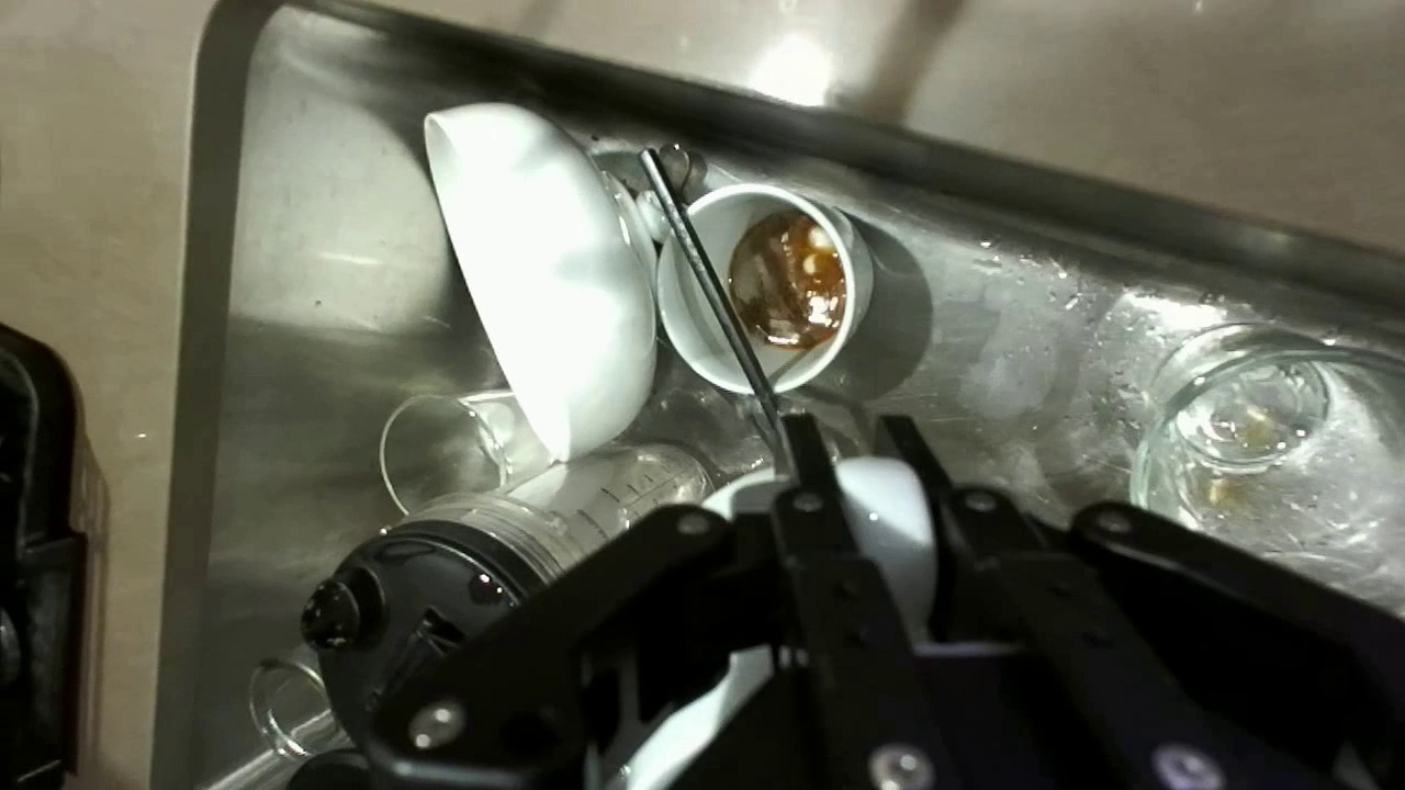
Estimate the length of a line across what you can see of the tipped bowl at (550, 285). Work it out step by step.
Actual size ≈ 14.2 cm
Edge pixels: (495, 103), (625, 429)
Apparent size = √((625 − 495)² + (429 − 103)²) = 351 px
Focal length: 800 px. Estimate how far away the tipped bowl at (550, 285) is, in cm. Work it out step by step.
Depth = focal length × actual size / apparent size = 800 × 14.2 / 351 = 32.4 cm
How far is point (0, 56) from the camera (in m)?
0.329
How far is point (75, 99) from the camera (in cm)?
31.1
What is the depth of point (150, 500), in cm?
32.6
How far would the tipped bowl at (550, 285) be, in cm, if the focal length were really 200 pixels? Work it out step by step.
Depth = focal length × actual size / apparent size = 200 × 14.2 / 351 = 8.1 cm
